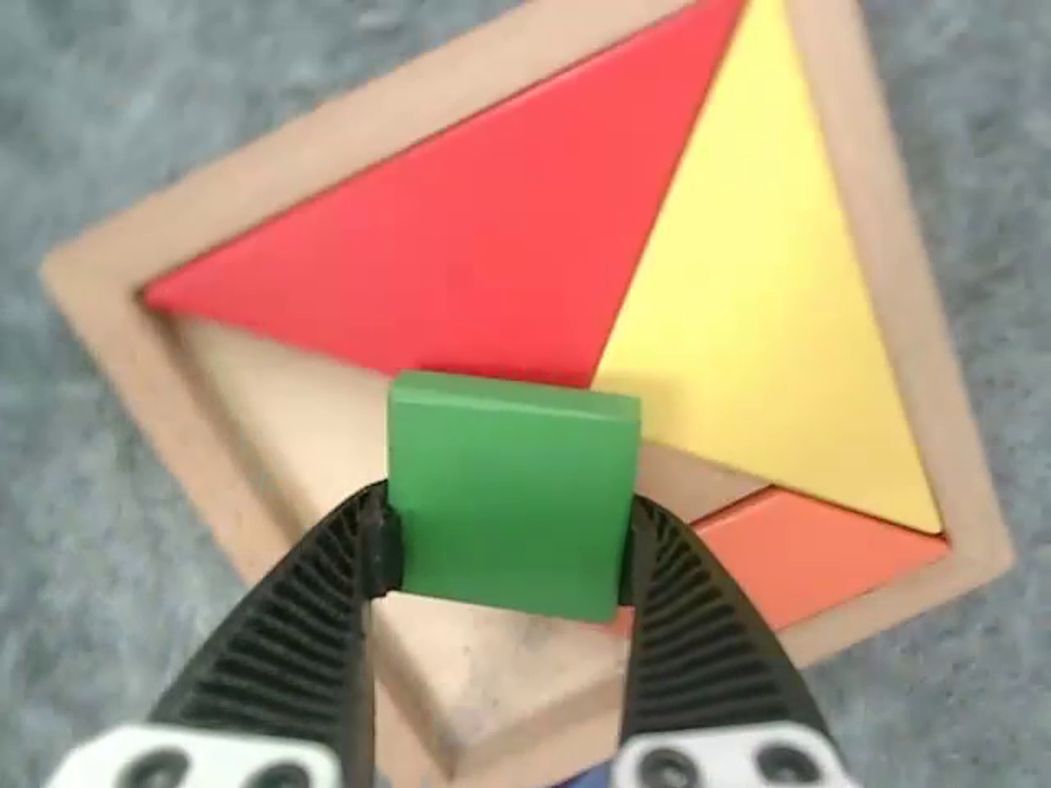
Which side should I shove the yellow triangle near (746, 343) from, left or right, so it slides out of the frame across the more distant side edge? right
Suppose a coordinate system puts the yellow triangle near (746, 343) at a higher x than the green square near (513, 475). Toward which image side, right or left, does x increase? right
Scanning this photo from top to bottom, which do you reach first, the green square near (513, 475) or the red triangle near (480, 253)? the red triangle
